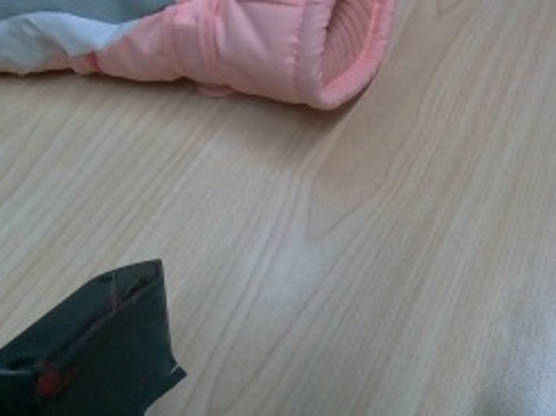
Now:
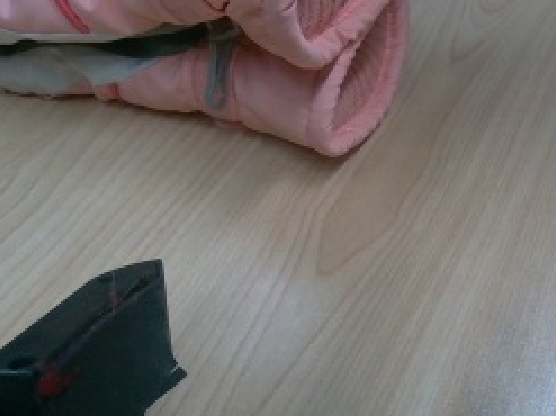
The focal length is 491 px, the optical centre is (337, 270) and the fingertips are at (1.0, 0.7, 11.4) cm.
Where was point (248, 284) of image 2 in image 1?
[236, 253]
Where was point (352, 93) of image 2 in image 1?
[340, 43]
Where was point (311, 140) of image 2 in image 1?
[301, 92]
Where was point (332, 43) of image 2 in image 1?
out of view
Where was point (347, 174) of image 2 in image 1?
[335, 135]
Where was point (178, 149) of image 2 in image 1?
[159, 120]
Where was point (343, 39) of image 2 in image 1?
out of view
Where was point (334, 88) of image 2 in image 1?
[319, 31]
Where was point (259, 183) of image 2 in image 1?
[244, 150]
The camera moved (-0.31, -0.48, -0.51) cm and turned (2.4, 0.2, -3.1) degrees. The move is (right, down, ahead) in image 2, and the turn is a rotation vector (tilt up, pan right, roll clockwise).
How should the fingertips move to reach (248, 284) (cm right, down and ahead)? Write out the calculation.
Same point in image 1: (236, 253)
Lens distortion: small
Corrected for the turn = (236, 253) rotated by (-2.4, -0.2, 3.1) degrees = (235, 268)
Disparity in y = 268 − 284 = -16 px
Pixels from centre = 268 − 270 = -2 px
Depth = (focal length × move down − pixels from centre × move ahead) ÷ disparity = (491 × (-0.48) − (-2) × (-0.51)) ÷ (-16) = (-235.68 − 1.02) ÷ (-16) = -236.7 ÷ (-16) = 14.8 cm
Right of the camera = (x − centre x) × depth ÷ focal length = (248 − 337) × 14.8 ÷ 491 = -2.7 cm
Down from the camera = (y − centre y) × depth ÷ focal length = (284 − 270) × 14.8 ÷ 491 = 0.4 cm
Offset = (right, down, depth) − fingertips = (-2.7, 0.4, 14.8) − (1.0, 0.7, 11.4) = (-3.7, -0.3, 3.4) cm
Would closing now pinch that exact spot? no
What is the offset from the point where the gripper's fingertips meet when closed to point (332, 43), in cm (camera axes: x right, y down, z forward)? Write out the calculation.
Same point in image 1: out of view, so can't triangulate
Estimated depth ≈ 14.9 cm
Right of the camera = (x − centre x) × depth ÷ focal length = (332 − 337) × 14.9 ÷ 491 = -0.2 cm
Down from the camera = (y − centre y) × depth ÷ focal length = (43 − 270) × 14.9 ÷ 491 = -6.9 cm
Offset = (right, down, depth) − fingertips = (-0.2, -6.9, 14.9) − (1.0, 0.7, 11.4) = (-1.2, -7.6, 3.5) cm
Would closing now pinch that exact spot? no
